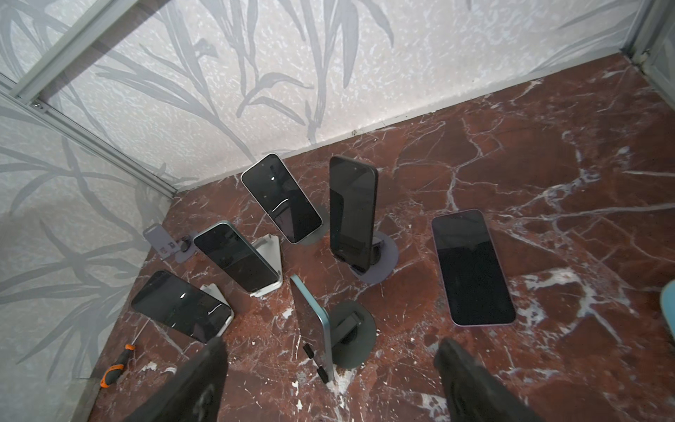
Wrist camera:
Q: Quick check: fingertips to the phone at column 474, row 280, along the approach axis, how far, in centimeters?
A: 17.9 centimeters.
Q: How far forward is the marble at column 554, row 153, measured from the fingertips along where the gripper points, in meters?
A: 0.288 meters.
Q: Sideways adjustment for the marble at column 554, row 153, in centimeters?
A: 32.7 centimeters to the right.
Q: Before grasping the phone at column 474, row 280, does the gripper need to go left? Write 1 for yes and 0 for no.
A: 0
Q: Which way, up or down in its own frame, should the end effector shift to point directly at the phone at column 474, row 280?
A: Down.
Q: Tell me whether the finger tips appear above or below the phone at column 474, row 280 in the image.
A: Below.
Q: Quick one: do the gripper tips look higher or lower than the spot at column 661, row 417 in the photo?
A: Higher.
